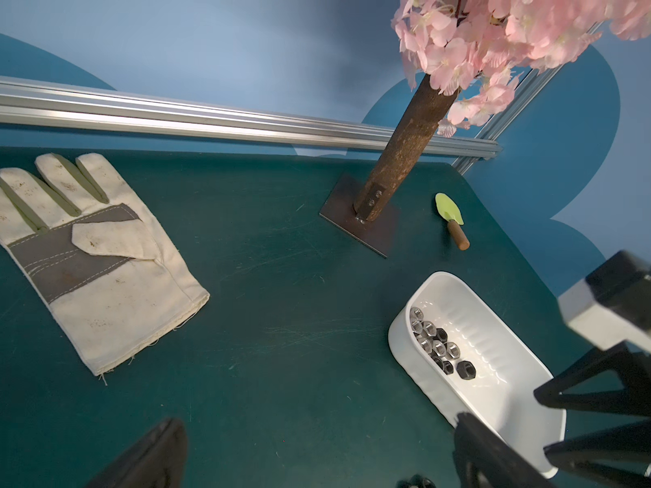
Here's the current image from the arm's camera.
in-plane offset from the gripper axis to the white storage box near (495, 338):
right: 27.3 cm, down: 20.4 cm
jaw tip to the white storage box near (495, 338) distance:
43.1 cm
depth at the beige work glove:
29.3 cm
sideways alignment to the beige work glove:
left: 24.7 cm
